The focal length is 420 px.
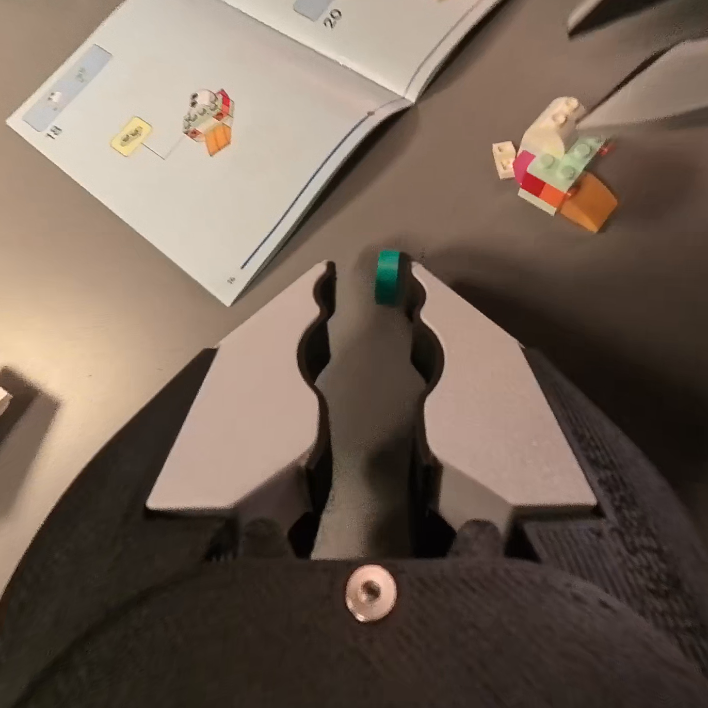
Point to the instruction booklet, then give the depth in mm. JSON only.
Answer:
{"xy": [255, 71], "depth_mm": 190}

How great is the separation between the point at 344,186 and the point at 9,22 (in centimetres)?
24.1

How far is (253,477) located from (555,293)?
0.130 meters

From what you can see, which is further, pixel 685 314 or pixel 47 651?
pixel 685 314

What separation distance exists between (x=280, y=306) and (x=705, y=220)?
0.164 meters

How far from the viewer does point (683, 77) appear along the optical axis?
90mm

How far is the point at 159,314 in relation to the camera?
0.176 metres

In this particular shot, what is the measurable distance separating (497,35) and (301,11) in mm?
100

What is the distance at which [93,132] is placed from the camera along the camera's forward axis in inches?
7.96

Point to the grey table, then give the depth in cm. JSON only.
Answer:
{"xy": [685, 351], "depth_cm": 14.0}

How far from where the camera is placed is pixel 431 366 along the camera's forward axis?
0.345ft

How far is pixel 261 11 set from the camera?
0.204 m

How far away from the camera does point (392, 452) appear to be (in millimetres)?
149

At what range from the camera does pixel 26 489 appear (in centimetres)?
16.7

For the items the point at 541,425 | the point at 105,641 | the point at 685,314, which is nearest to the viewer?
the point at 105,641

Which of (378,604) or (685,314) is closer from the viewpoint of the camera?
(378,604)

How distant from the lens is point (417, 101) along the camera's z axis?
181mm

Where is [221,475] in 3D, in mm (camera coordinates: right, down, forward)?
(-21, 19, 72)

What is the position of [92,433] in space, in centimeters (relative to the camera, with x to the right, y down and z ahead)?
(-9.9, 2.8, 16.8)
